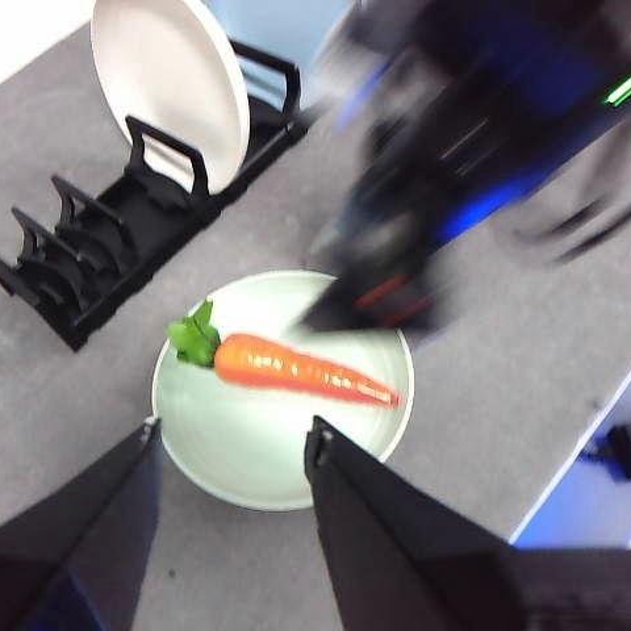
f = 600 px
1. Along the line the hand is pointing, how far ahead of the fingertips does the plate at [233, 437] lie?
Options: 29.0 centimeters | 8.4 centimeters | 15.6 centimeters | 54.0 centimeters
29.0 centimeters
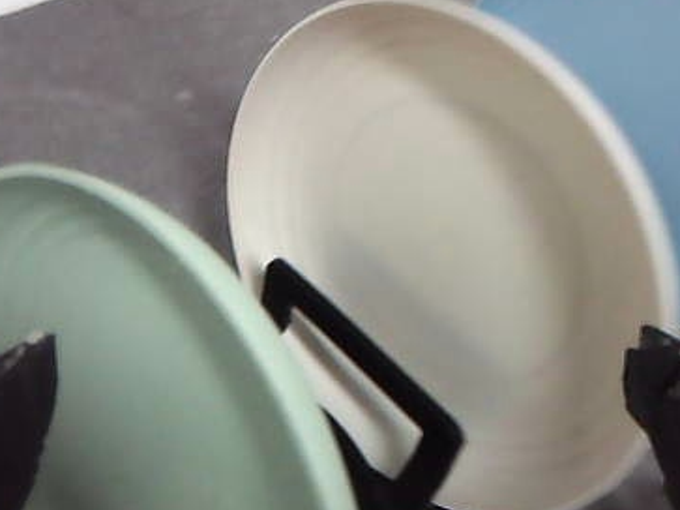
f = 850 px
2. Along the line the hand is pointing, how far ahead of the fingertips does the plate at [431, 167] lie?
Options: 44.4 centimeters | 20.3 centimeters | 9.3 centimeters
20.3 centimeters
